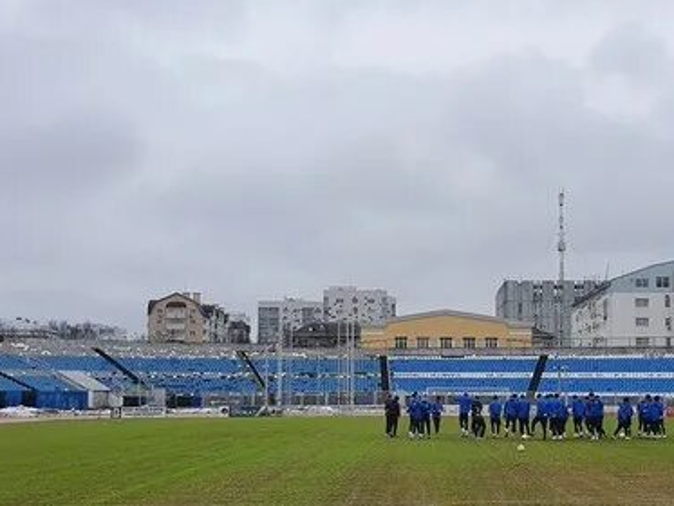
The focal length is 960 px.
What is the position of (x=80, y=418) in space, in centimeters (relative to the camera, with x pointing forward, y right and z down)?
(7207, -1856, 1216)

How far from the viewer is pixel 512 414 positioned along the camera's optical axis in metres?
35.4

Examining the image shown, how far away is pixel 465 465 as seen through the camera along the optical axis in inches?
859

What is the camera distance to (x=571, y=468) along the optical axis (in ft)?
67.8

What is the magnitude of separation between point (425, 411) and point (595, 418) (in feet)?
23.1

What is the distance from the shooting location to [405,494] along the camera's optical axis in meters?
16.0

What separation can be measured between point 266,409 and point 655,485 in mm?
58211

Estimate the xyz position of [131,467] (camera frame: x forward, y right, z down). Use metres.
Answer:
(22.79, -4.75, 5.01)

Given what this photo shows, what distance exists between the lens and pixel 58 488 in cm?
1799

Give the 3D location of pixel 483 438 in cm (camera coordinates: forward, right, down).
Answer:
(3408, 529, 670)

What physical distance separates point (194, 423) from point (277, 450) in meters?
28.5

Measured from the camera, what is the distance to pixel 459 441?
3207cm

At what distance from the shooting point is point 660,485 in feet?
56.1

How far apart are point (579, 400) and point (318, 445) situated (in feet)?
35.0

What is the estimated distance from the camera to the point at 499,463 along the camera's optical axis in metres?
22.3

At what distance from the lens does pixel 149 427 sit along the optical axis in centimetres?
5065

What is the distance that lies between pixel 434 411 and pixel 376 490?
69.9ft

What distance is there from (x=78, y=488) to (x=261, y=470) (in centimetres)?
442
